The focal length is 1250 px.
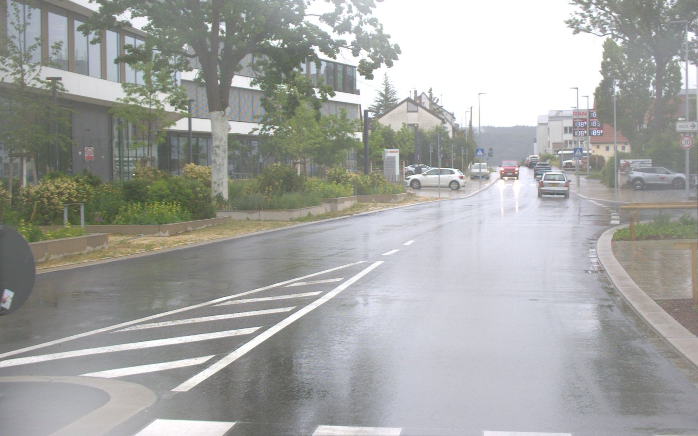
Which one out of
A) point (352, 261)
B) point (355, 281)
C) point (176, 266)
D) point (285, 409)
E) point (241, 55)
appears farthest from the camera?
point (241, 55)

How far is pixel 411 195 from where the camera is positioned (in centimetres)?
5629

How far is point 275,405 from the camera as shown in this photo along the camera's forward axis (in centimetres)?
788

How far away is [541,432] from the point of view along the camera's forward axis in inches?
289

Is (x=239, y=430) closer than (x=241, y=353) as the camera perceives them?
Yes

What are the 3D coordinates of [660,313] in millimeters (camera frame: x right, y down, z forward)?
(3288, 1040, 13056)

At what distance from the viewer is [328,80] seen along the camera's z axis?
42.7 meters

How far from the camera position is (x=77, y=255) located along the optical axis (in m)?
19.9

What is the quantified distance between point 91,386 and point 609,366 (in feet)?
17.5

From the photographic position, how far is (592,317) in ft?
38.9

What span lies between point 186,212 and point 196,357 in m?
19.7

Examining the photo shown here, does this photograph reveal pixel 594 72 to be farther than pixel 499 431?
Yes

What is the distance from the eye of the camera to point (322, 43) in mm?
40004

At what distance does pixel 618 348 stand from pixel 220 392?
4.77 metres

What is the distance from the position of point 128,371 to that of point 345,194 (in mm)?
36167

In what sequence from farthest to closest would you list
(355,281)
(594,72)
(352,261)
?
(352,261) → (355,281) → (594,72)

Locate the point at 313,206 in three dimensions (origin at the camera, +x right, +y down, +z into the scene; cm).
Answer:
(-98, -21, 3711)

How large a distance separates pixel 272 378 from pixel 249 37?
3070 centimetres

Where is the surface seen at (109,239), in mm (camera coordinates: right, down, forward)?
(-4319, 470, 22742)

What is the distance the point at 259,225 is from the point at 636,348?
18.9 meters

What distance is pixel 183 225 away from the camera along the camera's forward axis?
2781cm

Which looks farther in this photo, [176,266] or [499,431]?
[176,266]

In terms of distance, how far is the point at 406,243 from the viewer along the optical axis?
23.8 metres
